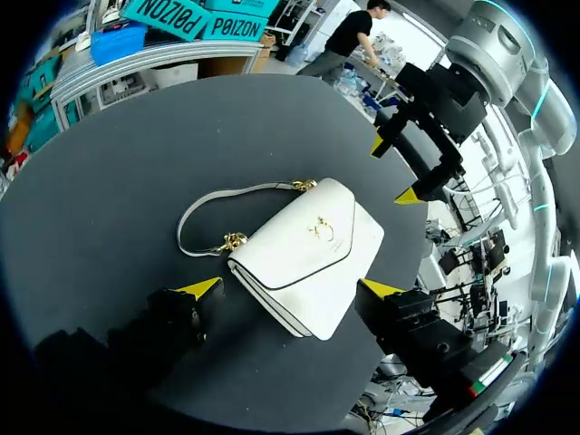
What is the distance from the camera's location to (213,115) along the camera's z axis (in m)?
0.306

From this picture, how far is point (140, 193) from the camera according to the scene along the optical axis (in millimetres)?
194

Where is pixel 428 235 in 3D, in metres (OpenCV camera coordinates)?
(1.632, 0.226, 1.825)

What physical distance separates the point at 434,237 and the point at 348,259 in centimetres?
220.2

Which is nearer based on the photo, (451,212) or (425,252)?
(425,252)

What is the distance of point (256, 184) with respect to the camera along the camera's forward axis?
283 millimetres

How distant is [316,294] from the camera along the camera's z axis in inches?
7.29

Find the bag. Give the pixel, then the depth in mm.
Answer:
[308, 248], 206 mm

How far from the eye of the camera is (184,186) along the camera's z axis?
0.229 meters

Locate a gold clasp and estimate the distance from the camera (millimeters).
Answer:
(319, 226), 227 millimeters

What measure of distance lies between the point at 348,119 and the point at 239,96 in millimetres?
373

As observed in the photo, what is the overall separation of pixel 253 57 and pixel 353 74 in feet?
11.054

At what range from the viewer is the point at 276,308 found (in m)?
0.185

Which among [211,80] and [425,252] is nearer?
[211,80]

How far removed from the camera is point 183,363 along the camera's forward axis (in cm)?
13.8

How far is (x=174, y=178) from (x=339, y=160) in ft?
1.109

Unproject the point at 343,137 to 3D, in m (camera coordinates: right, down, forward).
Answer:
(0.148, -0.215, 0.480)

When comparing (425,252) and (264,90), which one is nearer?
(264,90)

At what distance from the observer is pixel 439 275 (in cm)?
138.5
